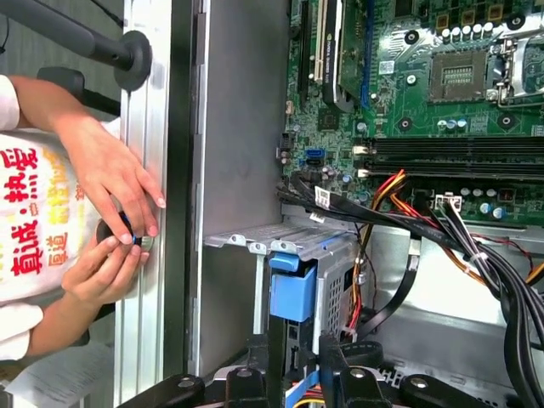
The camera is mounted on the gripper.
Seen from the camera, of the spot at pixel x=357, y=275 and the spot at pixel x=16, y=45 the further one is the spot at pixel x=16, y=45.
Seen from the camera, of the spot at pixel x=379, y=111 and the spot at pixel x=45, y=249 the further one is the spot at pixel x=45, y=249.
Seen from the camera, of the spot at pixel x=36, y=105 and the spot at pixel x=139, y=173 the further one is the spot at pixel x=36, y=105.
